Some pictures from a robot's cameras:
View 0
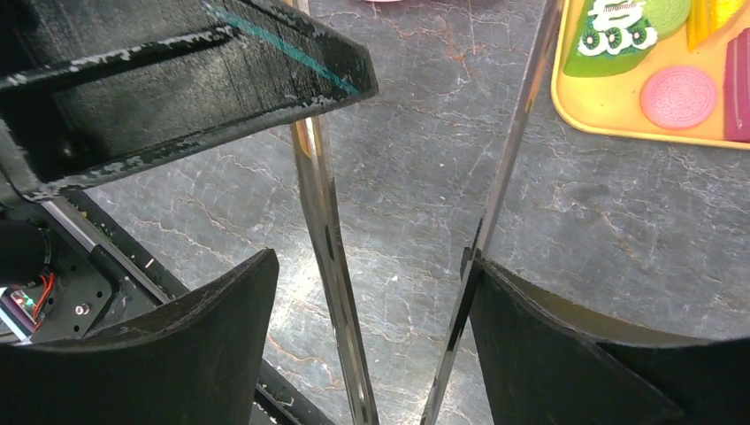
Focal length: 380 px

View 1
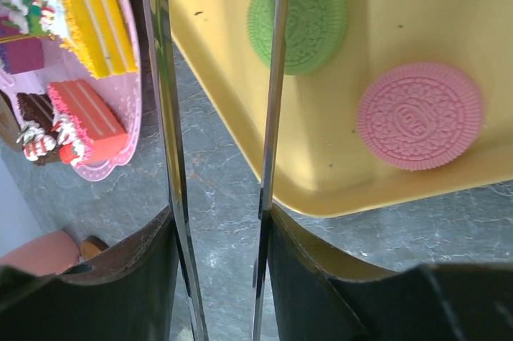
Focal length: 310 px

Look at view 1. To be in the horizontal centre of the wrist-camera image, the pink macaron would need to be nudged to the left.
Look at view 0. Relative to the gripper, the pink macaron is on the right.
